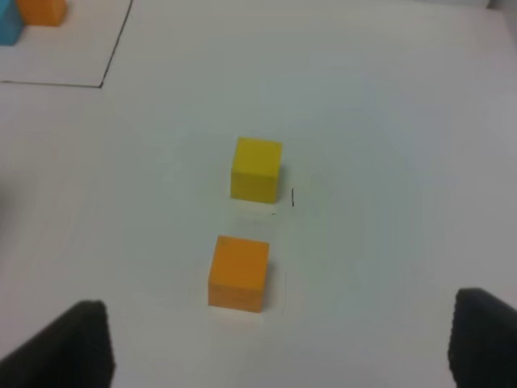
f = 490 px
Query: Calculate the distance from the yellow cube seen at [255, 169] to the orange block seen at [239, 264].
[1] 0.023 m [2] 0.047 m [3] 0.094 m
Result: 3
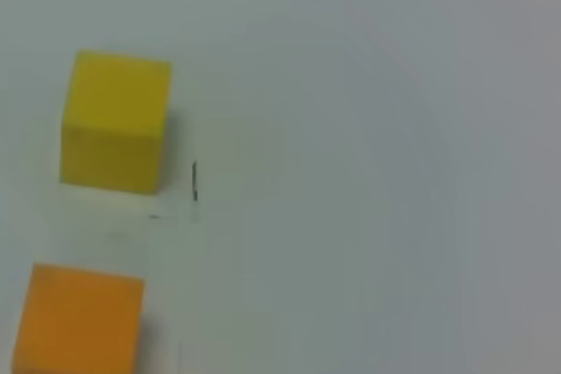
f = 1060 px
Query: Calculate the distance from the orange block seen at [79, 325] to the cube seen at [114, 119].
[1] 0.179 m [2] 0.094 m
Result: 2
